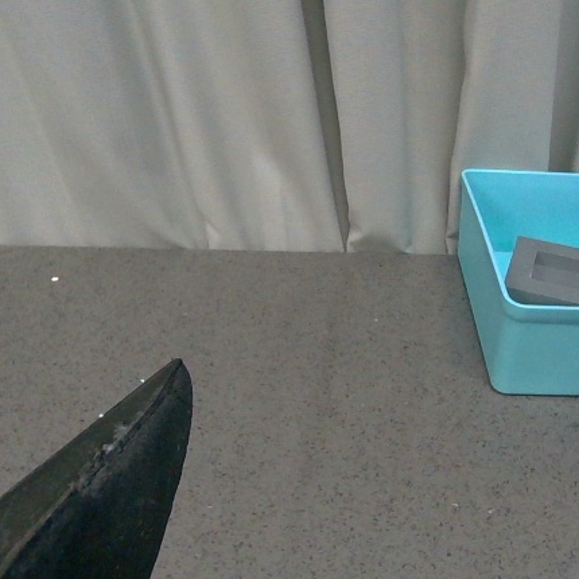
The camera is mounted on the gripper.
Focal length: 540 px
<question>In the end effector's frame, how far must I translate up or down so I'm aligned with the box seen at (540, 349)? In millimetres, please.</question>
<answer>The up/down offset of the box seen at (540, 349) from the tool axis, in the gripper's own frame, is 192 millimeters down.</answer>
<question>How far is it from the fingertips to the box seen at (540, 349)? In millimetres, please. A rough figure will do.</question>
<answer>The box seen at (540, 349) is located 342 millimeters from the end effector's fingertips.</answer>
